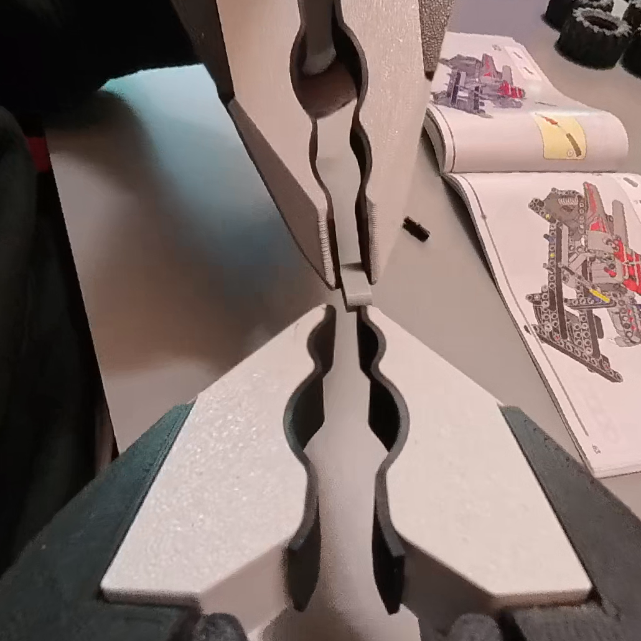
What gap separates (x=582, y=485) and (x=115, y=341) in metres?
0.18

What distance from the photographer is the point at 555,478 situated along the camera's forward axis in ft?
0.25

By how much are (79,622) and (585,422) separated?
0.21 metres

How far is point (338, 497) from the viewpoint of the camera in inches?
6.97

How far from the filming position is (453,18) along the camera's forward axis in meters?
0.46

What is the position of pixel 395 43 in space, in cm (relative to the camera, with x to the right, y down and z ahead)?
(2.5, -8.5, 16.1)

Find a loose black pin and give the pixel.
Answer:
(415,228)

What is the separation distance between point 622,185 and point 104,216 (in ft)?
0.97

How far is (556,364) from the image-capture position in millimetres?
225

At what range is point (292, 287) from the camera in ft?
0.79

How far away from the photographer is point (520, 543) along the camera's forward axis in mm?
66

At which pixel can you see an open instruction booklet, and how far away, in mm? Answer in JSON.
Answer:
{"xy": [622, 306], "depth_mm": 253}

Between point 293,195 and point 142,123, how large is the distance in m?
0.19

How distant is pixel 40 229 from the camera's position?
0.842ft

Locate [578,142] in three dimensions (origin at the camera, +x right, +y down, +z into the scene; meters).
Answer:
(0.166, -0.111, 0.316)

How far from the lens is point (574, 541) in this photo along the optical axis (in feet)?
0.21
